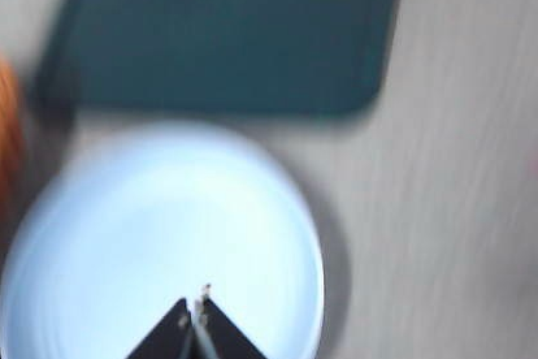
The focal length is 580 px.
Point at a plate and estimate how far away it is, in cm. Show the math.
Pixel: (157, 239)
Opposite edges: (0, 288), (318, 242)
Apparent size = √((318 − 0)² + (288 − 242)²) = 321 px
Physical size ≈ 20.2 cm
Depth = focal length × physical size ÷ apparent size = 580 × 20.2 ÷ 321 = 36.5 cm
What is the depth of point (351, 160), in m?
0.348
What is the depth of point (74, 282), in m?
0.385
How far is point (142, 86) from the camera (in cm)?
42.5
